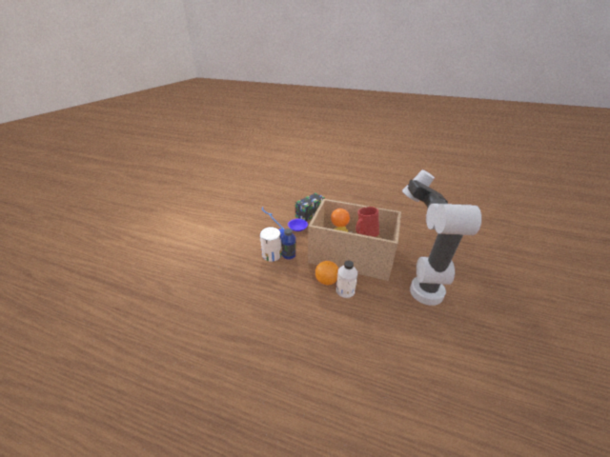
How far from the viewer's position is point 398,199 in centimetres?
149.8

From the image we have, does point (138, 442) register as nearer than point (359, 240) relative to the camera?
Yes

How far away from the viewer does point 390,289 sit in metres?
0.993

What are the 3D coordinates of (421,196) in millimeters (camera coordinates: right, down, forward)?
(406, -111, 1010)

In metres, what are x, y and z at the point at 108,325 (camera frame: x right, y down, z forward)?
(-0.590, 0.290, 0.870)

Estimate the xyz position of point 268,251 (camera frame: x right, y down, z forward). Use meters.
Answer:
(-0.136, 0.086, 1.072)

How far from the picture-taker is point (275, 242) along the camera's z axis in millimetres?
1054

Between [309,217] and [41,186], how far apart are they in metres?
1.493

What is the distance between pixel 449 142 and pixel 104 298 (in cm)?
234.1

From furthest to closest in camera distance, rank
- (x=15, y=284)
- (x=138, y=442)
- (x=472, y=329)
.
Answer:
(x=15, y=284)
(x=472, y=329)
(x=138, y=442)

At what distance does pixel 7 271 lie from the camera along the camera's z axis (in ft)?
3.442

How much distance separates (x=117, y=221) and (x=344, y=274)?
1.068 meters

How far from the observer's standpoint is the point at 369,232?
3.347ft

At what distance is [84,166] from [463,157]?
245.6cm

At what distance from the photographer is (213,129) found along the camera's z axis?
2.415 metres

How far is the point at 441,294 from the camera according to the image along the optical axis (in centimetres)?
93.2

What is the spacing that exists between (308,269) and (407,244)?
43.9 centimetres

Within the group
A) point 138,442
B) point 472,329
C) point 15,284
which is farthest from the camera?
point 15,284

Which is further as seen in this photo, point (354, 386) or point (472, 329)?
point (472, 329)

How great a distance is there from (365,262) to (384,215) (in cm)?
21.1

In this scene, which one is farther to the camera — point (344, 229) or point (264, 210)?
point (264, 210)

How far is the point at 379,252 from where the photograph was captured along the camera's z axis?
3.185 feet

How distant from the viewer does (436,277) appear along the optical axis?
88.4 cm
